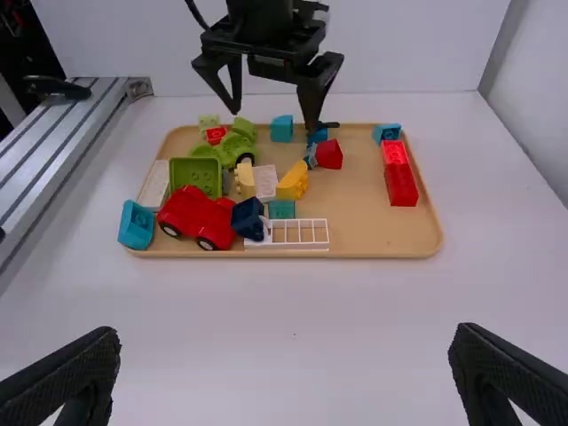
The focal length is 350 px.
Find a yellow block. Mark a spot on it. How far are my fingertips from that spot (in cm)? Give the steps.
Where the fingertips would meet: pixel (287, 344), depth ≈ 9.5 cm
Yellow block: pixel (293, 185), depth ≈ 43.5 cm
Forward = object depth - fingertip depth = 43.5 - 9.5 = 34.0 cm
Right of the fingertips ≈ 0.9 cm
Down from the fingertips ≈ -7.4 cm
Straight-line distance = √(forward² + right² + down²) = √(34.0² + 0.9² + (-7.4)²) = 34.8 cm
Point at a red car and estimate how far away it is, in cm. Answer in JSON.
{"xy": [188, 215], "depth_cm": 39.7}
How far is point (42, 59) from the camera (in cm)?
157.4
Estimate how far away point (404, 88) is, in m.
0.657
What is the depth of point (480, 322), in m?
0.338
